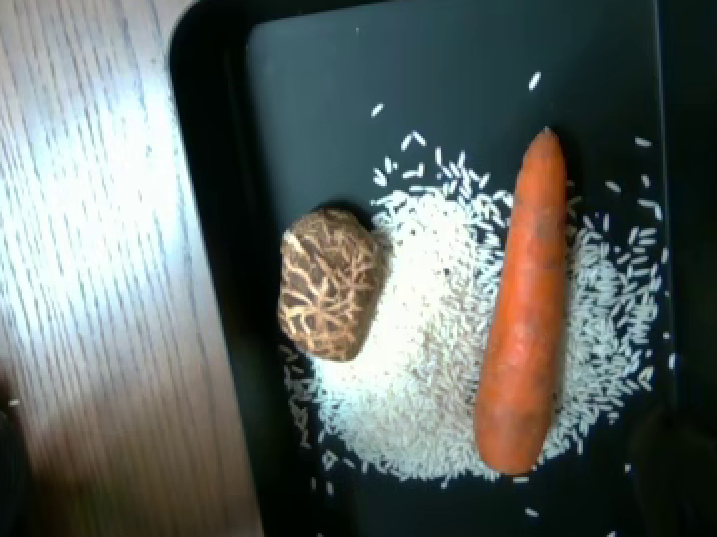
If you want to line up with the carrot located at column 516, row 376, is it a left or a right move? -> right
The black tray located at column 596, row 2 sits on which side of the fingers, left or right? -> right
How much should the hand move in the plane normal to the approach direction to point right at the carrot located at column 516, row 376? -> right by 73mm / down by 95mm
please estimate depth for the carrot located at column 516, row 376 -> 252mm
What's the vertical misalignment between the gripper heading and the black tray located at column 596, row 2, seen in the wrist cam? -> up by 38mm
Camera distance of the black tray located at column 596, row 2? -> 239mm
